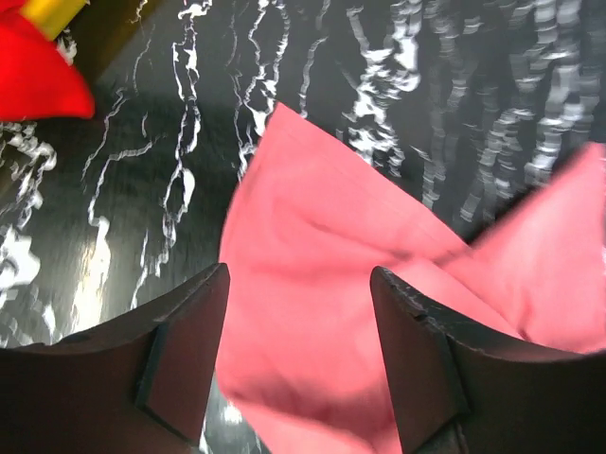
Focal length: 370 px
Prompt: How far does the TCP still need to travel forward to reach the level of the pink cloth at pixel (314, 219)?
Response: 13.5cm

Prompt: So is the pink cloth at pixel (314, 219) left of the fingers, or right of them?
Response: right

